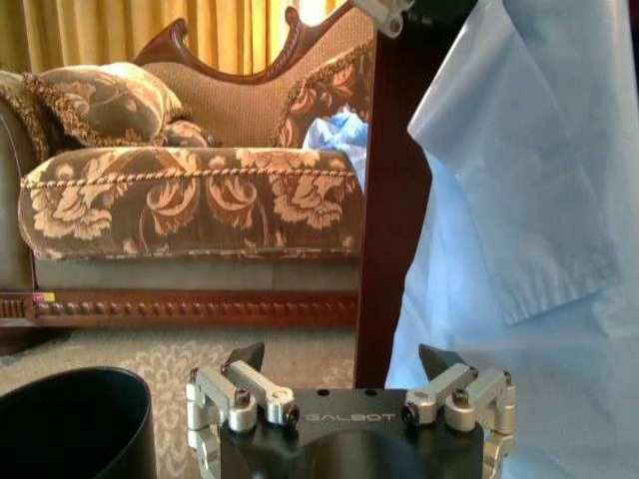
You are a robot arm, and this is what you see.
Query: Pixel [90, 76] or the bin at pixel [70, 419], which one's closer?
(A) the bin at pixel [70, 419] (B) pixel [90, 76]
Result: A
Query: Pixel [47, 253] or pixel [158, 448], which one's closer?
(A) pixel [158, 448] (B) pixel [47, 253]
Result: A
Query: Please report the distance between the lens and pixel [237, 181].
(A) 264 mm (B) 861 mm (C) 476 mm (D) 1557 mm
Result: B
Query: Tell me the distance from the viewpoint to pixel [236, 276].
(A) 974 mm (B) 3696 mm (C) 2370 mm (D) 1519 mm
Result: A
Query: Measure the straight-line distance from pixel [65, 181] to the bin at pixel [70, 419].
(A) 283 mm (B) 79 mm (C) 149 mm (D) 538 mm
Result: D
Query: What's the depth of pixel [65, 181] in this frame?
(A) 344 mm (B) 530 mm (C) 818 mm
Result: C
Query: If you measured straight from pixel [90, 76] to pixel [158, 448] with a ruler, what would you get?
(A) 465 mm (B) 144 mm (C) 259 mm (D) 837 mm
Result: D
